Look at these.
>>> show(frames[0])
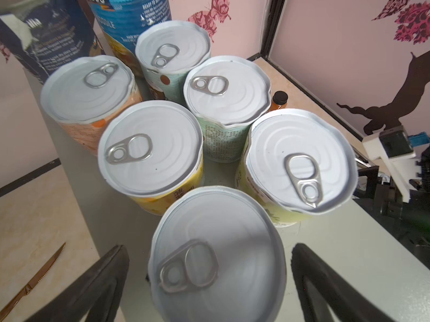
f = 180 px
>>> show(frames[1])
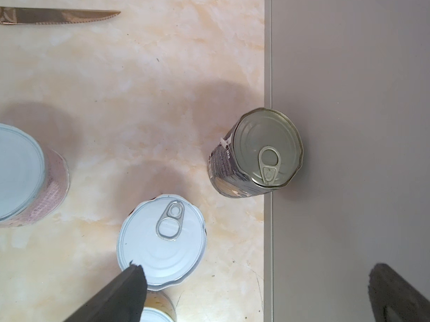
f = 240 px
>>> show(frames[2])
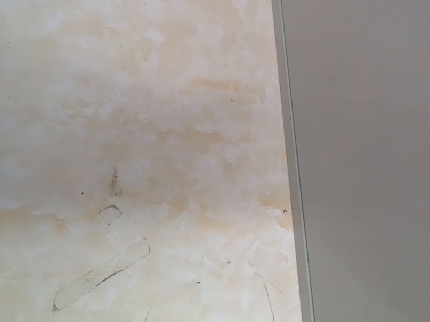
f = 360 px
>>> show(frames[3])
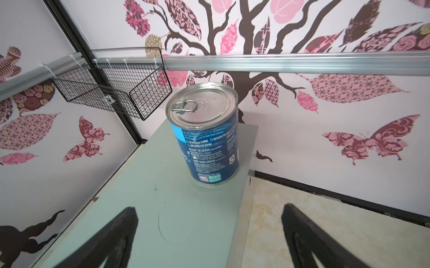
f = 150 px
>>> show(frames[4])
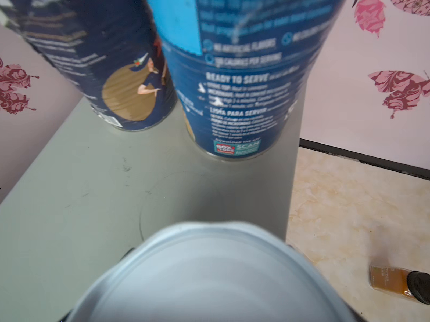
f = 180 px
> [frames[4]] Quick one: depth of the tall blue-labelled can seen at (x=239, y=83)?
About 2.9 inches from the camera.
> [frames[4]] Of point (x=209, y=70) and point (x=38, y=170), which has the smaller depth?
Point (x=209, y=70) is nearer.
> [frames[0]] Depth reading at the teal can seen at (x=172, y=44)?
I'd estimate 6.8 inches.
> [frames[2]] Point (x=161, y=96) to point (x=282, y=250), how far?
Best guess: 6.6 inches.
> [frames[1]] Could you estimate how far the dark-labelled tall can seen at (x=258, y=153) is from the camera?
Estimated at 8.4 inches.
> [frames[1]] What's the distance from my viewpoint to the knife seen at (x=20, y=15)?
Estimated at 11.5 inches.
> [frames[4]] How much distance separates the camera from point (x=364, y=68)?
It's about 14.3 inches away.
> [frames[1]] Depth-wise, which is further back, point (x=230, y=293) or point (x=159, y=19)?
That's point (x=159, y=19).
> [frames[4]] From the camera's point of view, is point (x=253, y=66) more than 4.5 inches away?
no
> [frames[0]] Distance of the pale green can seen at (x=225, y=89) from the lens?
It's roughly 5.8 inches from the lens.
